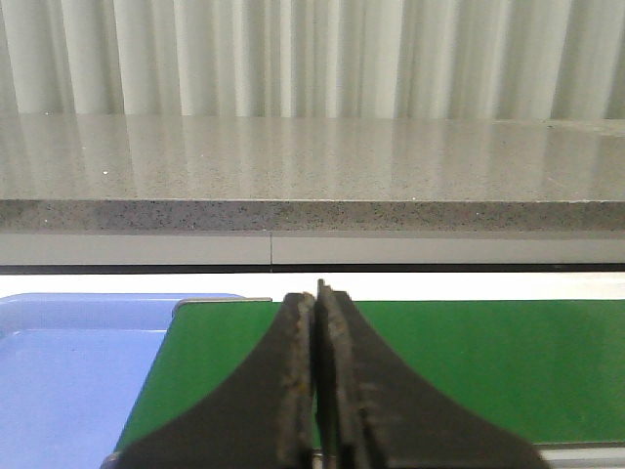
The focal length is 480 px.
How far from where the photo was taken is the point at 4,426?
0.354 metres

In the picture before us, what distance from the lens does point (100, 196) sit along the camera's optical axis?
560 mm

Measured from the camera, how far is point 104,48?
1074mm

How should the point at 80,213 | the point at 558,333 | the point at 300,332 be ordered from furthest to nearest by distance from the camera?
the point at 80,213
the point at 558,333
the point at 300,332

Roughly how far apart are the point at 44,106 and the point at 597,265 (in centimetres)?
113.1

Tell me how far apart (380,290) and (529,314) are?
7.61 inches

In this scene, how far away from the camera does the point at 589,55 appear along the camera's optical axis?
3.453 ft

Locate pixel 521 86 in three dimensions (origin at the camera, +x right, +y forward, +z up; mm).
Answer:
(466, 1077, 282)

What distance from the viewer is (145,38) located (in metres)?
1.055

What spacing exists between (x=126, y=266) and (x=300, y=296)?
20.82 inches

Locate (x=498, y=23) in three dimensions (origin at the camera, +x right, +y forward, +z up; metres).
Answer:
(0.387, 1.009, 0.394)

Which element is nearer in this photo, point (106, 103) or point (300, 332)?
point (300, 332)

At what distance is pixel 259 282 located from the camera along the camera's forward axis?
0.565m

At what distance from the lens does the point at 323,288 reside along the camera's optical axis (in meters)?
0.116

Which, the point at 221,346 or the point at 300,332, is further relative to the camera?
the point at 221,346

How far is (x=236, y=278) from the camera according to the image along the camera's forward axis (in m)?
0.574

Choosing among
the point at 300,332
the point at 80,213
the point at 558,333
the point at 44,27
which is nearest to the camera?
the point at 300,332

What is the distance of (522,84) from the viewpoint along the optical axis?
1.075 m

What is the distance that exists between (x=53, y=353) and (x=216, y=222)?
21.1 centimetres

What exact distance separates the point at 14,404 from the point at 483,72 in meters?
1.017

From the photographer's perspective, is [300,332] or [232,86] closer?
[300,332]

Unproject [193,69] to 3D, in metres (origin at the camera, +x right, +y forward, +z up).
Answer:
(-0.265, 1.065, 0.316)

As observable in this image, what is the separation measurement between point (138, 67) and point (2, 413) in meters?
0.862
